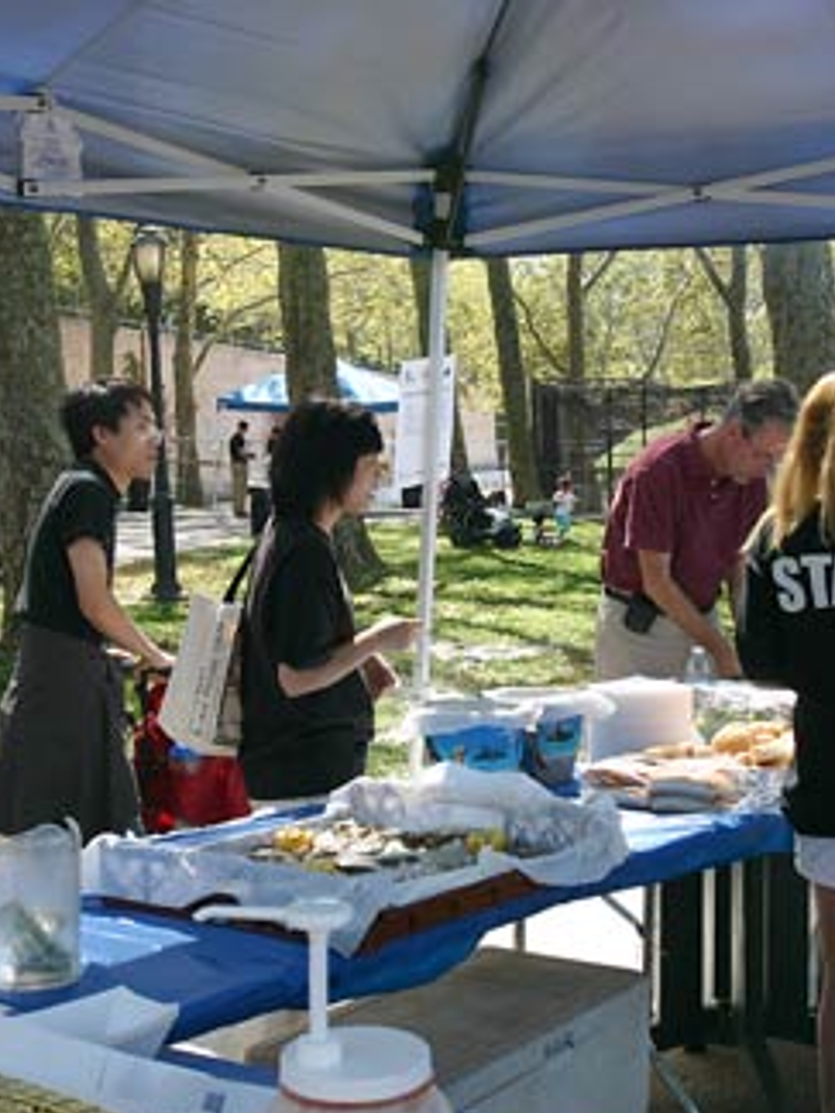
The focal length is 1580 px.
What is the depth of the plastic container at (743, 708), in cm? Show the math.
Endpoints: (694, 711), (793, 703)
Physical span ≈ 27.7 cm
Span in pixels = √((793 - 694)² + (711 - 703)²) = 99 px
Depth = focal length × physical span / span in pixels = 1580 × 27.7 / 99 = 442.1 cm
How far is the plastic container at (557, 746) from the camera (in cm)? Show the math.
Endpoints: (491, 695), (603, 696)
Physical span ≈ 26.4 cm
Span in pixels = √((603 - 491)² + (696 - 695)²) = 112 px
Depth = focal length × physical span / span in pixels = 1580 × 26.4 / 112 = 372.4 cm
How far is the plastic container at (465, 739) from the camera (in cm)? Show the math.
Endpoints: (413, 726), (526, 739)
Physical span ≈ 25.9 cm
Span in pixels = √((526 - 413)² + (739 - 726)²) = 114 px
Depth = focal length × physical span / span in pixels = 1580 × 25.9 / 114 = 359.0 cm
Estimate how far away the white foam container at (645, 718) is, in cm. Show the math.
Endpoints: (592, 734), (699, 735)
Physical span ≈ 28.2 cm
Span in pixels = √((699 - 592)² + (735 - 734)²) = 107 px
Depth = focal length × physical span / span in pixels = 1580 × 28.2 / 107 = 416.4 cm
